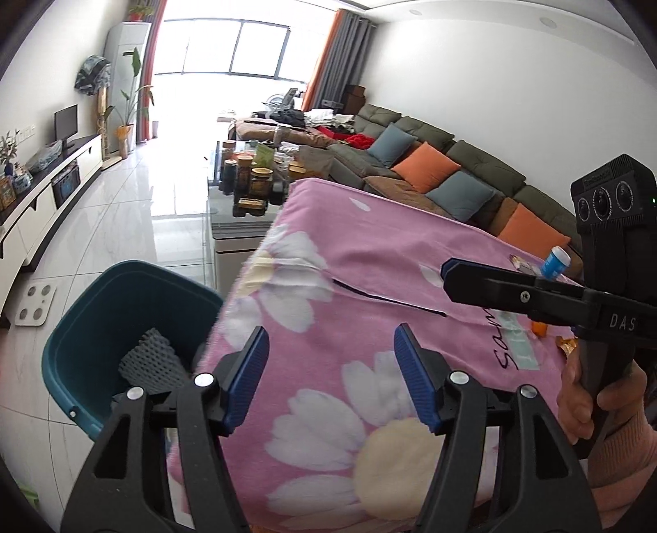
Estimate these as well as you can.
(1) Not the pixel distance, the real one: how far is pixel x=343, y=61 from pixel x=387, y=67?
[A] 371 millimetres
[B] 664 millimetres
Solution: B
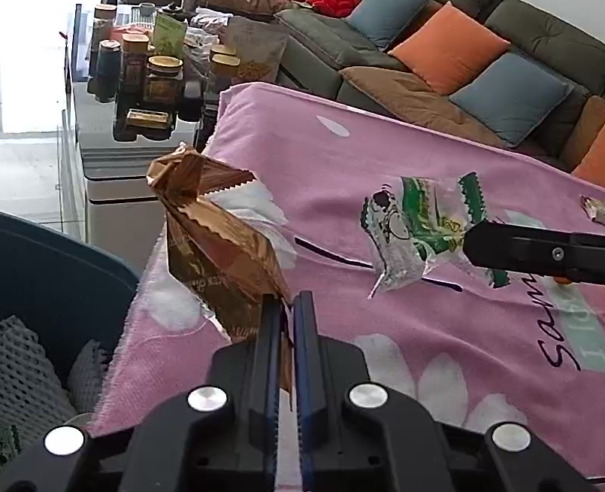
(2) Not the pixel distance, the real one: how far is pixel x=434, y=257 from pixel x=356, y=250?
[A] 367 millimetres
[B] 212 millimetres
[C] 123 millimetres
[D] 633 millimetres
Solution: C
